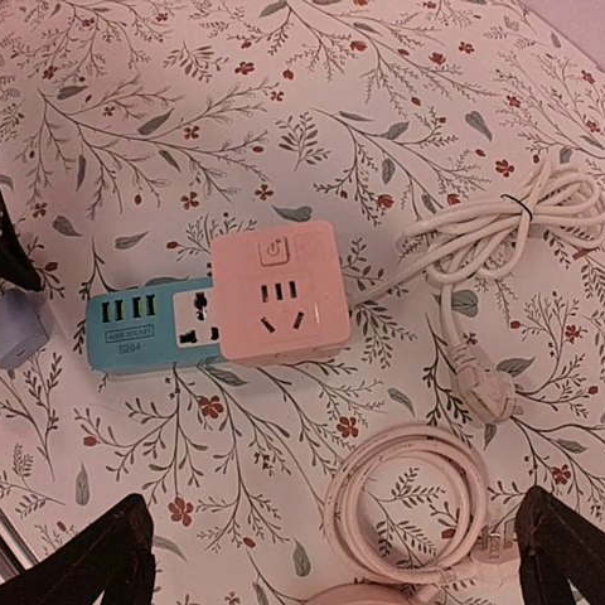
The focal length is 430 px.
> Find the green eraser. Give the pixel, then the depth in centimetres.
not found
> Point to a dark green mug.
no dark green mug in this image
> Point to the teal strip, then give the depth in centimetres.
(151, 330), 24.2 cm
